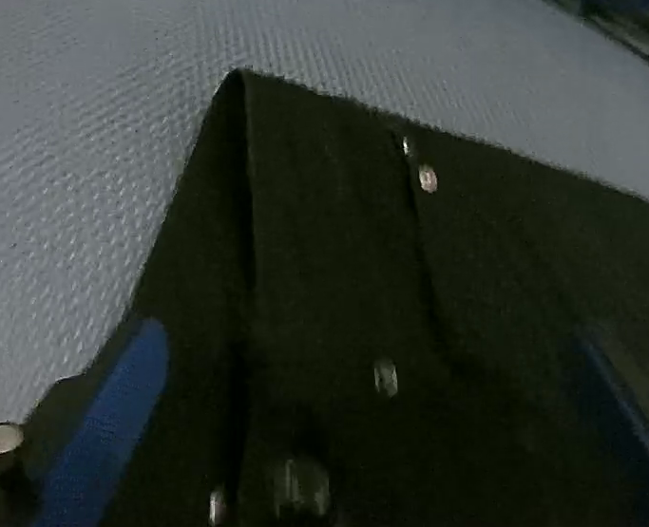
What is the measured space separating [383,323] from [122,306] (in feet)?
0.300

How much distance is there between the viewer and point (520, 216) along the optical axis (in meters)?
0.265

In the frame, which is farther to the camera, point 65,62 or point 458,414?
point 65,62

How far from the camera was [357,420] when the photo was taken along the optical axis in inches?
7.35

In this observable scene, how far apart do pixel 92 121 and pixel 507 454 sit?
20.6 cm

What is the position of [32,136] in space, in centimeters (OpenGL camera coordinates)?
(-11.8, 4.7, -21.2)

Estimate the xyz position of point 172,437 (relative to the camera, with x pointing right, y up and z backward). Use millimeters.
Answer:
(-46, -54, -170)

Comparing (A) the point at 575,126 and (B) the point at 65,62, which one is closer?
(B) the point at 65,62

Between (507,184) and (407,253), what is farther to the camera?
(507,184)

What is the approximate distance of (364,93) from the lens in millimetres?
281

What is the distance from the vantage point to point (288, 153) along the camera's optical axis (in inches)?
8.70

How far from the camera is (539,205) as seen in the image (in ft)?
0.899

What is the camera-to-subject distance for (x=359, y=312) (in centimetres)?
20.5

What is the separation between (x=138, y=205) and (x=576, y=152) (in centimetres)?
24.4

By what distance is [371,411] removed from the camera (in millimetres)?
189

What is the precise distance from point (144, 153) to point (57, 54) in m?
0.067

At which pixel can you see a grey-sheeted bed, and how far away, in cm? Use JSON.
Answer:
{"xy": [28, 107], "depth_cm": 21.6}

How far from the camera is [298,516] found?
168 mm
